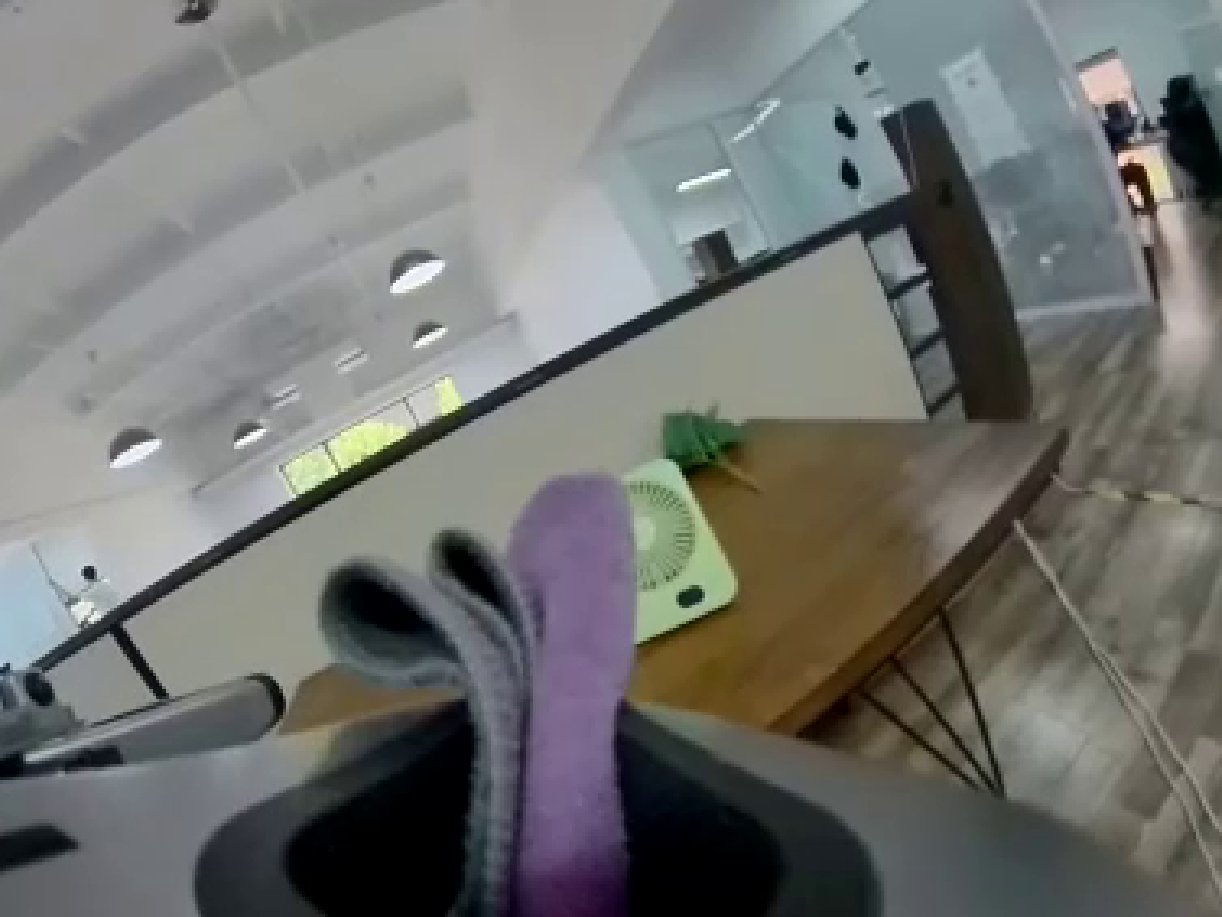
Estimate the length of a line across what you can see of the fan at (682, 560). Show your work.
Actual size ≈ 15.8 cm
Edge pixels: (676, 465), (687, 624)
Apparent size = √((687 − 676)² + (624 − 465)²) = 159 px
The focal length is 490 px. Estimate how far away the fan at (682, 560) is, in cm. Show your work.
Distance = focal length × actual size ÷ apparent size = 490 × 15.8 ÷ 159 = 48.7 cm
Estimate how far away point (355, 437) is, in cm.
550.9
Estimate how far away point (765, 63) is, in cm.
307.1
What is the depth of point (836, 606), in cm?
36.5
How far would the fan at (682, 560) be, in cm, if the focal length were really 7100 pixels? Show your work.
Distance = focal length × actual size ÷ apparent size = 7100 × 15.8 ÷ 159 = 705.5 cm
